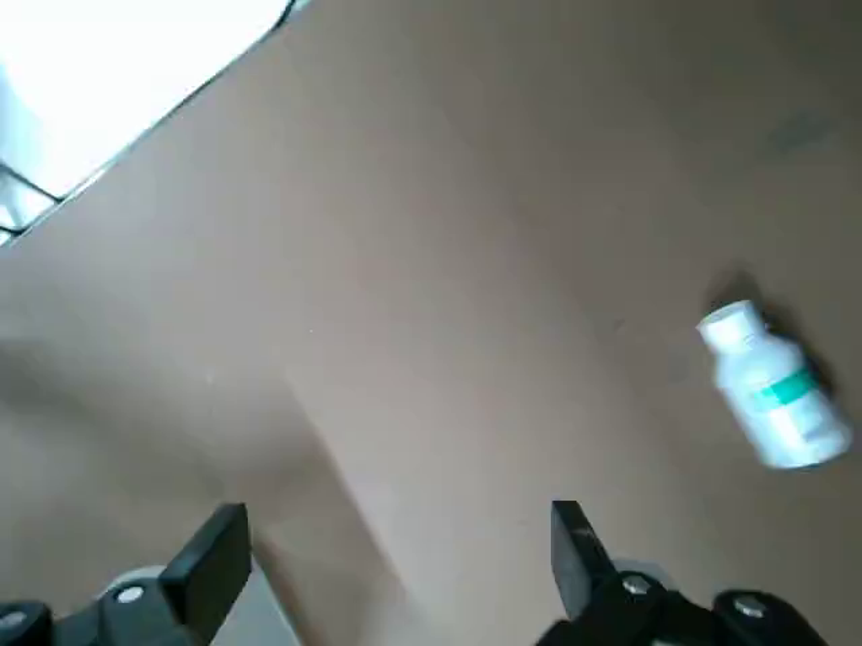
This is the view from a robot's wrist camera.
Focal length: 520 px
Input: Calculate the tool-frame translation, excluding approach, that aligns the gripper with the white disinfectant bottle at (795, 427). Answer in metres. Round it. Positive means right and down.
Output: (0.22, 0.02)
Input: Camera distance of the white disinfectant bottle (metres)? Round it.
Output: 0.30
